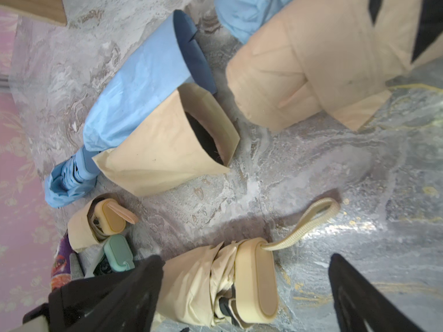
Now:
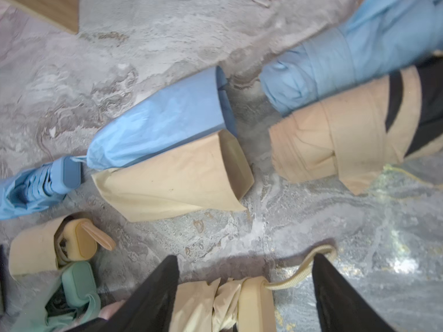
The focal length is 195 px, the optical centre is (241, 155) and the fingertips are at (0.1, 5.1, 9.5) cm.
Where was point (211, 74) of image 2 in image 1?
[169, 22]
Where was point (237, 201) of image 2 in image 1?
[215, 161]
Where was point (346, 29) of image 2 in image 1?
out of view
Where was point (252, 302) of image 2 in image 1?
[247, 263]
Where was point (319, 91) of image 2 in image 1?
out of view
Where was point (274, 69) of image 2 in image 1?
out of view
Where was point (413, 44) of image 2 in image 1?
out of view
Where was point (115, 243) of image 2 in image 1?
[137, 217]
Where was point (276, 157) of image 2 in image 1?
[239, 101]
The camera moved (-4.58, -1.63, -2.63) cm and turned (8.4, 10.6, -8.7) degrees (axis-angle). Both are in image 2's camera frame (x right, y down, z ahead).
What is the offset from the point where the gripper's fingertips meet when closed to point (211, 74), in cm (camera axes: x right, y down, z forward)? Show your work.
Same point in image 1: (169, 22)
Lens distortion: small
Corrected for the turn = (169, 22) rotated by (-8.4, -10.6, 8.7) degrees = (153, 41)
Shift in x = 153 - 211 = -58 px
Pixels from centre = 153 - 241 = -88 px
Depth = (focal length * move right - pixels from centre * move ahead) / shift = (195 * (-4.58) - (-88) * (-2.63)) / (-58) = (-893.1 - 231.44) / (-58) = -1124.54 / (-58) = 19.4 cm
Right of the camera ≈ -3.0 cm
Down from the camera ≈ -7.5 cm
From the fingertips = (right, down, depth) - fingertips = (-3.0, -7.5, 19.4) - (0.1, 5.1, 9.5) = (-3.1, -12.6, 9.9) cm
Between the fingers? no
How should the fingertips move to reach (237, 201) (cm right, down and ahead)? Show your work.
Same point in image 1: (215, 161)
Lens distortion: small
Corrected for the turn = (215, 161) rotated by (-8.4, -10.6, 8.7) degrees = (173, 184)
Shift in x = 173 - 237 = -64 px
Pixels from centre = 173 - 241 = -68 px
Depth = (focal length * move right - pixels from centre * move ahead) / shift = (195 * (-4.58) - (-68) * (-2.63)) / (-64) = (-893.1 - 178.84) / (-64) = -1071.94 / (-64) = 16.7 cm
Right of the camera ≈ -0.4 cm
Down from the camera ≈ 3.6 cm
From the fingertips = (right, down, depth) - fingertips = (-0.4, 3.6, 16.7) - (0.1, 5.1, 9.5) = (-0.5, -1.5, 7.2) cm
Between the fingers? no
